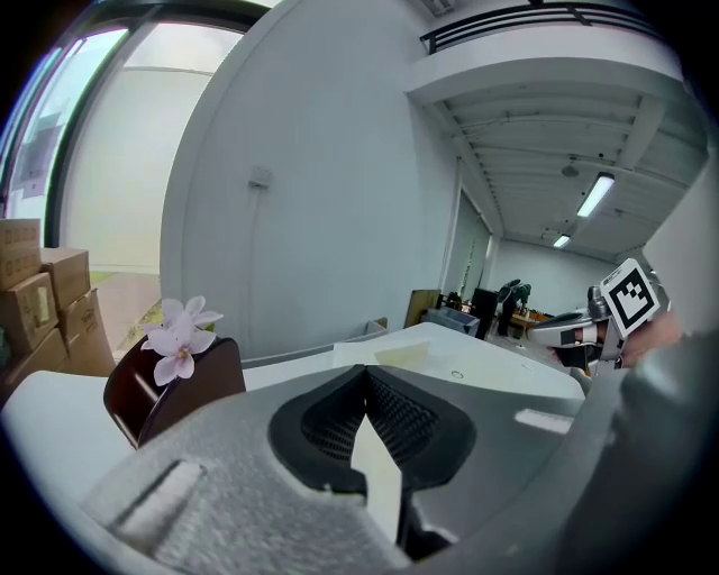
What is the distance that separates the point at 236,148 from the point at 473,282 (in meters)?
4.70

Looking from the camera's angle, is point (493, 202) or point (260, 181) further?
point (493, 202)

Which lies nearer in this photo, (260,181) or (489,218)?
(260,181)

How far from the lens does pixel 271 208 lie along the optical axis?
2.195ft

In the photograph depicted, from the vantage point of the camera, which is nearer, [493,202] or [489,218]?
[493,202]

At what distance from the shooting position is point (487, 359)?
0.40 metres

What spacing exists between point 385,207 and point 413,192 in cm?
37.2

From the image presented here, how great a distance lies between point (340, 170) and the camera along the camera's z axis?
82.2cm

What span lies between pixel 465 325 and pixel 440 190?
1359 mm

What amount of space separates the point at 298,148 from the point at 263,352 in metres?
1.04

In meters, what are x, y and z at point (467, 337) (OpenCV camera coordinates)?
(0.394, 0.197, 0.558)

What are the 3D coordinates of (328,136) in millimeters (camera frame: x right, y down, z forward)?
(-175, -781, 716)

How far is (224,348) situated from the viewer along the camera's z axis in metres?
0.14

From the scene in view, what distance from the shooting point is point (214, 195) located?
0.50m

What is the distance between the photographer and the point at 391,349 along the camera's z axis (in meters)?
0.31

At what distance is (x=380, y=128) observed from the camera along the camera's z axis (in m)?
0.89

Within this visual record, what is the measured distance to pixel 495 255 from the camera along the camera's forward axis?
443.6cm

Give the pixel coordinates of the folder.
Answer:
(407,354)
